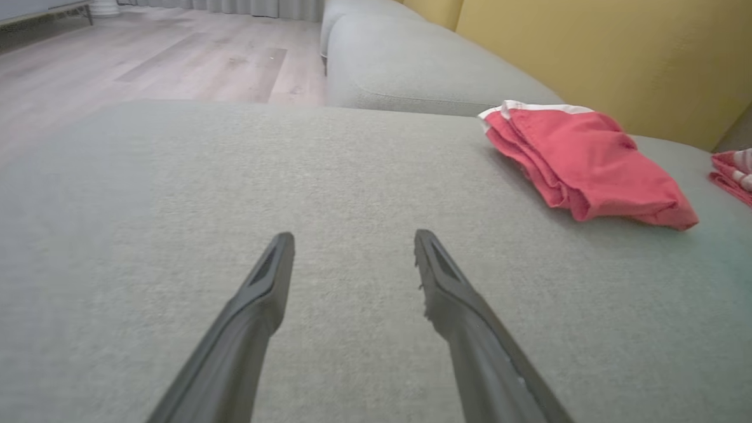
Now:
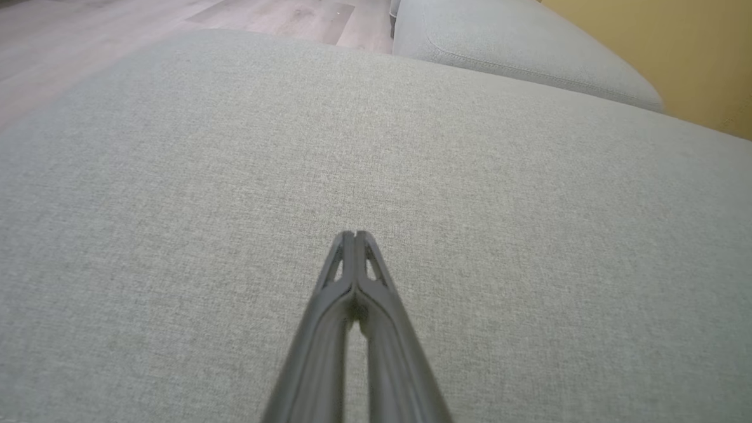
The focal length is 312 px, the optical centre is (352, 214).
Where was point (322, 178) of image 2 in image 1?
[242, 260]
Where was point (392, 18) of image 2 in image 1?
[324, 58]
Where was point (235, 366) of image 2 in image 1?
out of view
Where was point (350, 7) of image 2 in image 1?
[283, 50]
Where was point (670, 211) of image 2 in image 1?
[580, 231]
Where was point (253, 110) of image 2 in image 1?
[168, 193]
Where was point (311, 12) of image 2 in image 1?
[245, 59]
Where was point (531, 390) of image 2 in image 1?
out of view
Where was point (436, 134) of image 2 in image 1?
[357, 191]
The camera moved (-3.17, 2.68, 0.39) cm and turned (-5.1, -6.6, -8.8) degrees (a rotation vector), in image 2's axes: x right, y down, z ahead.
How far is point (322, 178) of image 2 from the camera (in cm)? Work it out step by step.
Match in image 1: (242, 260)
Lens distortion: small
With the camera's turn undone = (242, 260) rotated by (5.1, 6.6, 8.8) degrees = (278, 217)
Parallax in x = 278 - 322 = -44 px
Pixels from centre = 278 - 352 = -74 px
Depth = (focal length * move right - pixels from centre * move ahead) / parallax = (312 * (-3.17) - (-74) * 0.39) / (-44) = (-989.04 - (-28.86)) / (-44) = -960.18 / (-44) = 21.8 cm
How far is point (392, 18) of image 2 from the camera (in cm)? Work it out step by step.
Match in image 1: (324, 58)
Lens distortion: small
With the camera's turn undone = (324, 58) rotated by (5.1, 6.6, 8.8) degrees = (387, 22)
Parallax in x = 387 - 392 = -5 px, too small to triangulate
Depth ≈ 166.3 cm
